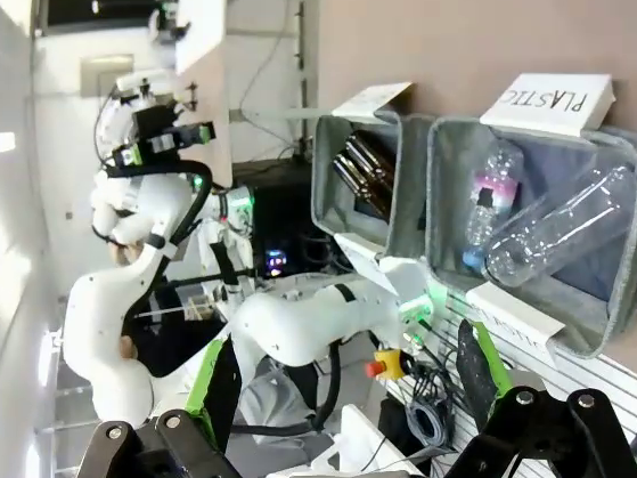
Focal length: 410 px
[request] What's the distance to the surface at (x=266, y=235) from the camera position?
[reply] 202.1 cm
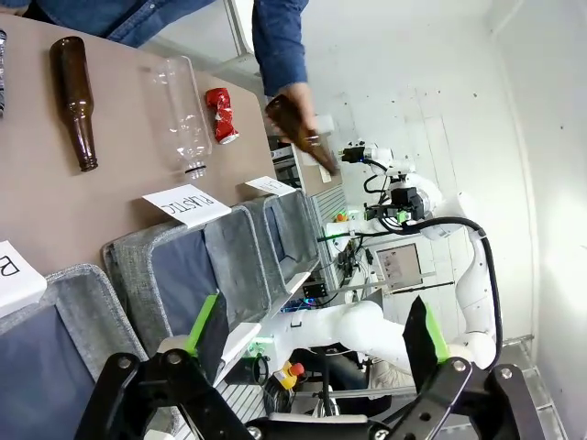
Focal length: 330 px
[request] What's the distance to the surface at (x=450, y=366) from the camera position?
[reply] 8.7 cm
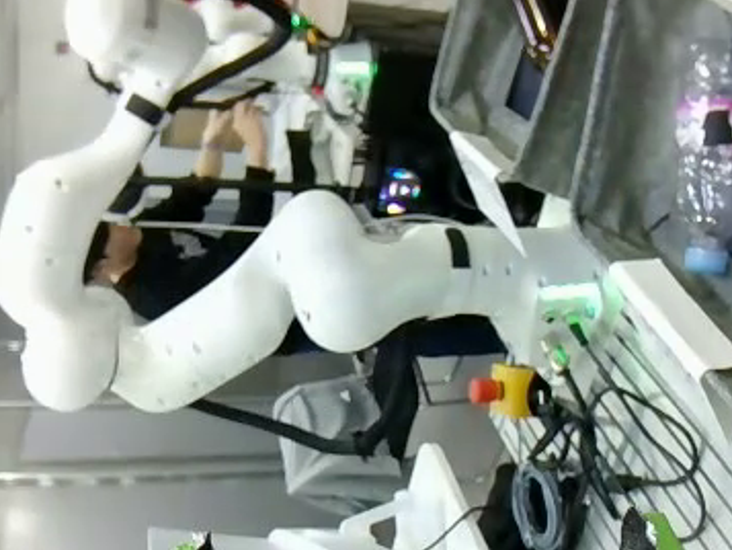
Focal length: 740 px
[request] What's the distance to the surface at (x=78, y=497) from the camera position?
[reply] 343.6 cm
